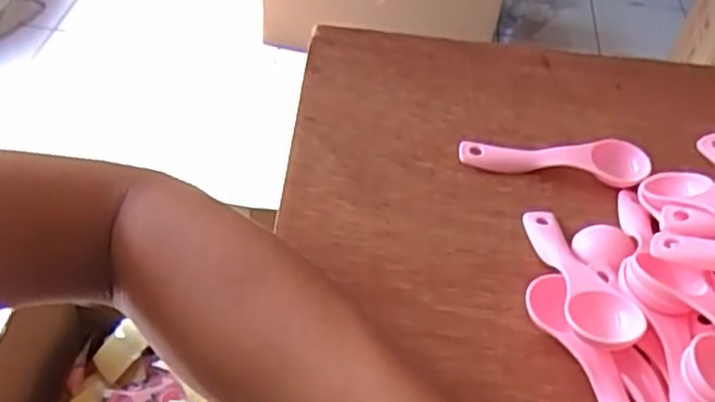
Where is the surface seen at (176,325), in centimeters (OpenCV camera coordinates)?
(-7.8, 5.4, 31.6)

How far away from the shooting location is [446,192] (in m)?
0.448

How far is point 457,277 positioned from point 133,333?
0.824 meters

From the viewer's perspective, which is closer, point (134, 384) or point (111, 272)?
point (111, 272)

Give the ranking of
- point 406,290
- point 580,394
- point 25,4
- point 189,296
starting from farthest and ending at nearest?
point 25,4, point 406,290, point 580,394, point 189,296

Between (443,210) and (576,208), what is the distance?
83mm

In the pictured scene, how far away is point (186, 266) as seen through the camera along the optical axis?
1.039ft

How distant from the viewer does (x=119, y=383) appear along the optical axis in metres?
1.078

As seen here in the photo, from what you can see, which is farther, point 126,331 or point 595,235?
point 126,331

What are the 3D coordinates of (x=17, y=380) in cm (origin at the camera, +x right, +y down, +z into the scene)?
(-55.7, 29.4, 119.9)

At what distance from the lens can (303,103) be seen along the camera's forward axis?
1.629ft

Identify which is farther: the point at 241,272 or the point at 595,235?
the point at 595,235

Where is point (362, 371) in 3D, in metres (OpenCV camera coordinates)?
(0.002, 0.066, 0.282)

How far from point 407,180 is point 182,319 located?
0.606 ft

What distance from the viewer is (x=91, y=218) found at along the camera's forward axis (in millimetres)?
339

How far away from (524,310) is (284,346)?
0.152 meters

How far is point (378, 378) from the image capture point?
11.01 inches

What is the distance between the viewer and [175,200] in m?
0.358

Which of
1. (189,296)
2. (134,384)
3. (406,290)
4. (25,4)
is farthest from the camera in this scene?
(25,4)

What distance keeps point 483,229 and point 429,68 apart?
16.1 centimetres

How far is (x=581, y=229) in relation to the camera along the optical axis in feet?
1.395

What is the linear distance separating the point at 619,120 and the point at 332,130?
0.208m

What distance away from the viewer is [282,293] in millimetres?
308
